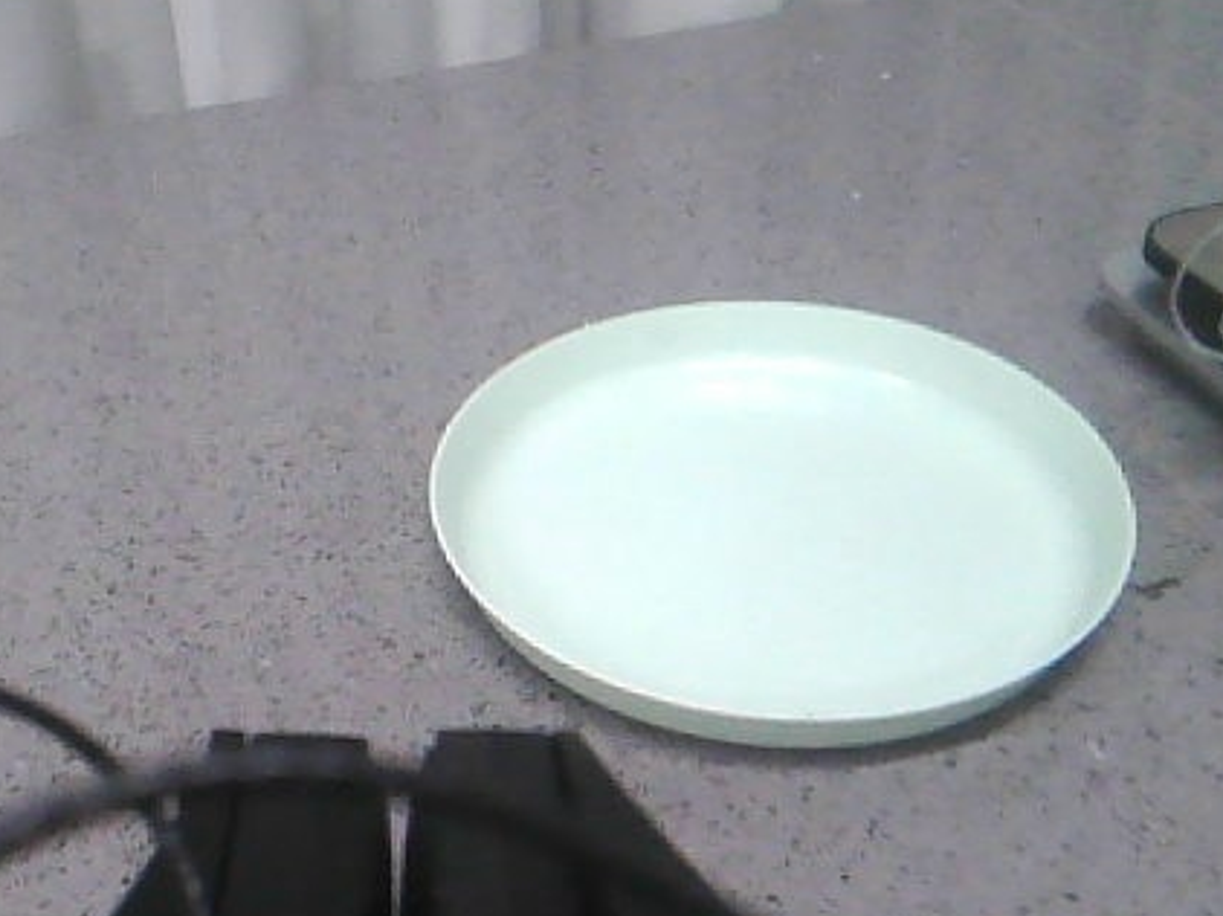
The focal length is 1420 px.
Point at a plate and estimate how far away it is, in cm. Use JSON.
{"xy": [763, 523], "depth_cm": 40.1}
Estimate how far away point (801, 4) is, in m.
0.74
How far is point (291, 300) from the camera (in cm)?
53.6
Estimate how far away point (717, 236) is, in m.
0.55
